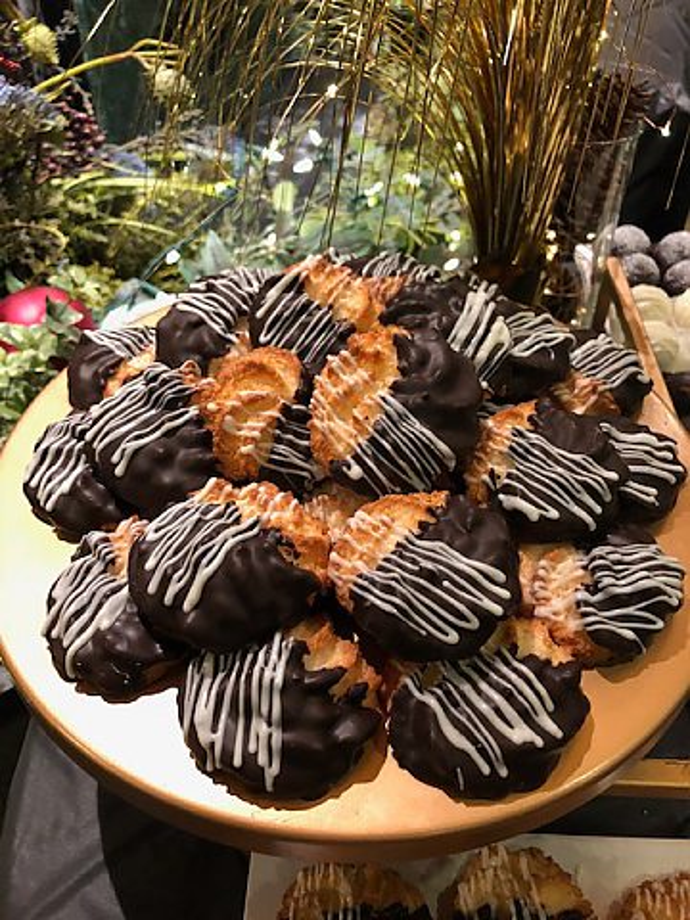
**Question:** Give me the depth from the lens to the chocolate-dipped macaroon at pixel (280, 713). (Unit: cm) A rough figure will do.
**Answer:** about 54 centimetres

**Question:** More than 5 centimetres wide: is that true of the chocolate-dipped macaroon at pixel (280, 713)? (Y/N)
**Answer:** Y

